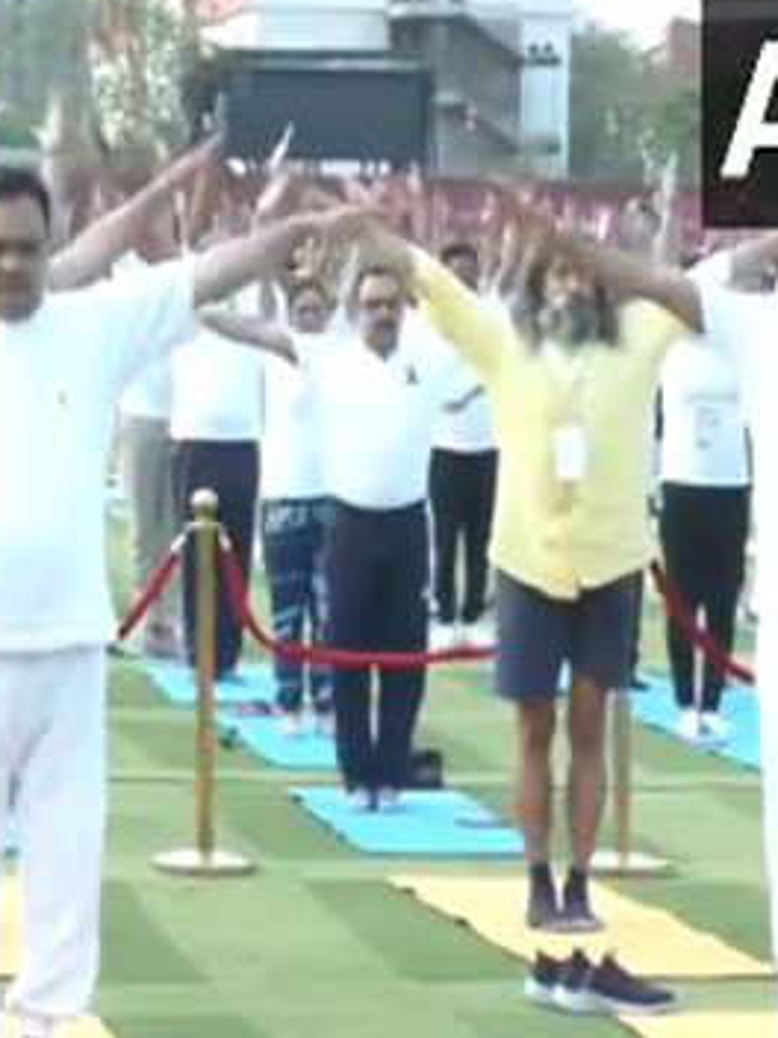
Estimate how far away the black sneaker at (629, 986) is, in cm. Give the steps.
Edge pixels: (573, 990), (671, 990)
Actual span across the view ≈ 26.3 cm
Span in the image = 671 - 573 = 98 px
Focal length ≈ 3820 px
Distance = focal length * actual span / span in the image = 3820 * 26.3 / 98 = 1025.2 cm
